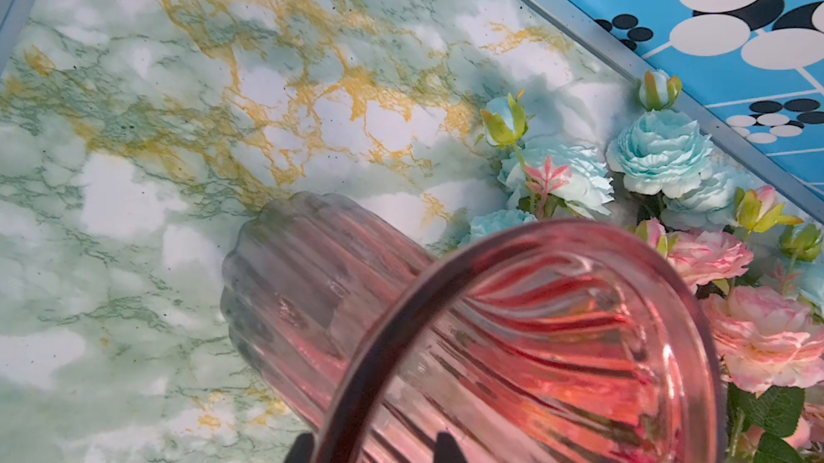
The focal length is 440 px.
in my own camera frame should I move up or down so I'm pointing straight at the vase at 368,348
up
